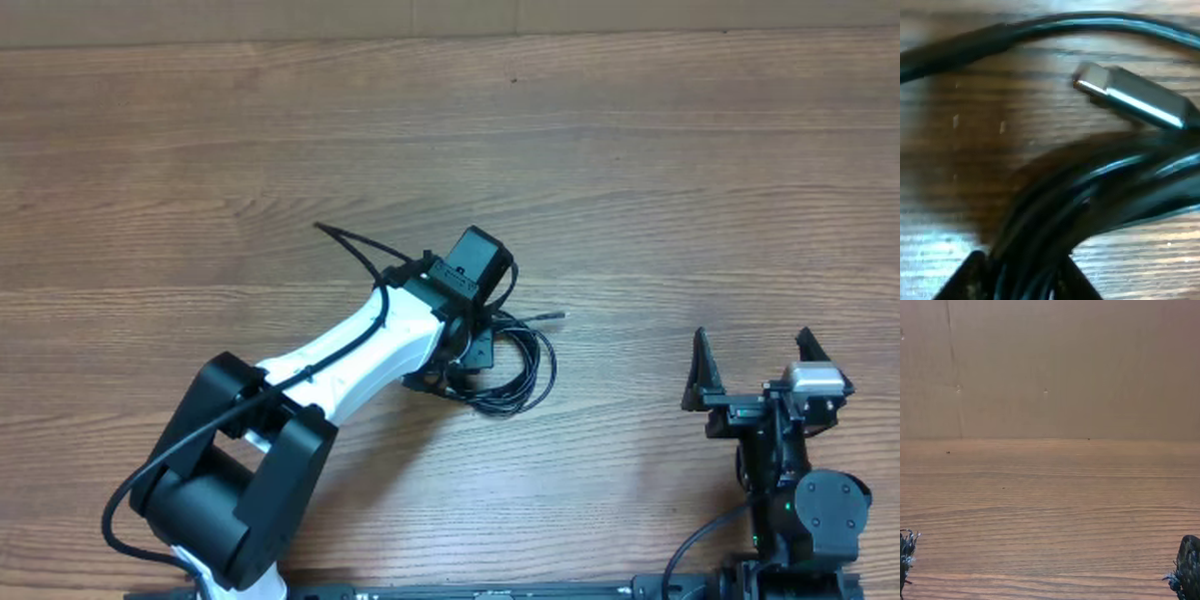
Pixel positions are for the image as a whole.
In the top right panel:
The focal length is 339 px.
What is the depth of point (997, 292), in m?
0.096
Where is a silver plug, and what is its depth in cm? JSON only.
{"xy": [1133, 97], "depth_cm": 9.3}
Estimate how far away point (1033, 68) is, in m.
0.091
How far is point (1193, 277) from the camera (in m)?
0.120
